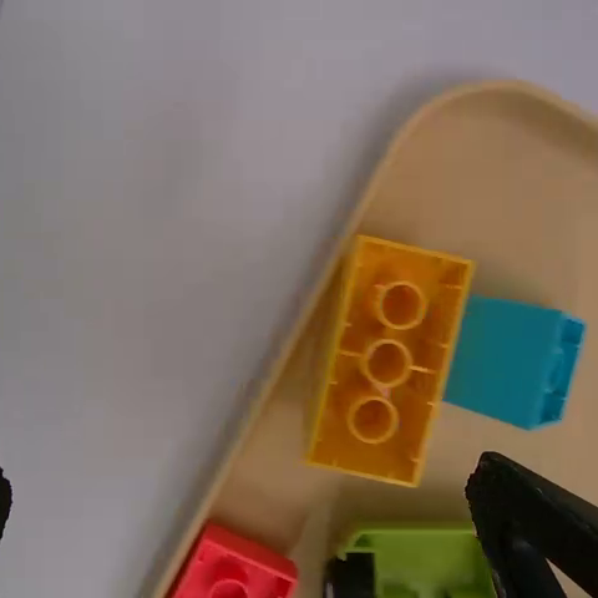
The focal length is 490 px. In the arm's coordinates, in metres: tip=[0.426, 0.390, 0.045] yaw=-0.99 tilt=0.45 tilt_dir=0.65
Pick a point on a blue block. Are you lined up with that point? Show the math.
Blue block: at (510, 360)
Where the gripper would land: (242, 413)
Gap right in the picture ≈ 0.073 m
Gap up in the picture ≈ 0.019 m
Picture right, in the arm's axes = (cos(yaw), sin(yaw)) = (cos(-0.99), sin(-0.99)) = (0.549, -0.836)
Picture up, in the arm's axes = (-sin(yaw), cos(yaw)) = (0.836, 0.549)
Move = gap right * picture right + gap up * picture up = 0.073 * (0.549, -0.836) + 0.019 * (0.836, 0.549) = (0.056, -0.051) m
Target = tip + move = (0.426, 0.390) + (0.056, -0.051) = (0.482, 0.339) m
Length of the move = sqrt(0.056^2 + (-0.051)^2) = 0.076 m
Lined up (within 0.02 m)? 0.076 >= 0.02, so no
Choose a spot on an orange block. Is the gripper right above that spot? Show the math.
Orange block: at (386, 363)
Where the gripper would land: (242, 413)
Gap right in the picture ≈ 0.041 m
Gap up in the picture ≈ 0.017 m
Picture right, in the arm's axes = (cos(yaw), sin(yaw)) = (cos(-0.99), sin(-0.99)) = (0.549, -0.836)
Picture up, in the arm's axes = (-sin(yaw), cos(yaw)) = (0.836, 0.549)
Move = gap right * picture right + gap up * picture up = 0.041 * (0.549, -0.836) + 0.017 * (0.836, 0.549) = (0.037, -0.025) m
Target = tip + move = (0.426, 0.390) + (0.037, -0.025) = (0.463, 0.365) m
Length of the move = sqrt(0.037^2 + (-0.025)^2) = 0.045 m
Lined up (within 0.02 m)? 0.045 >= 0.02, so no
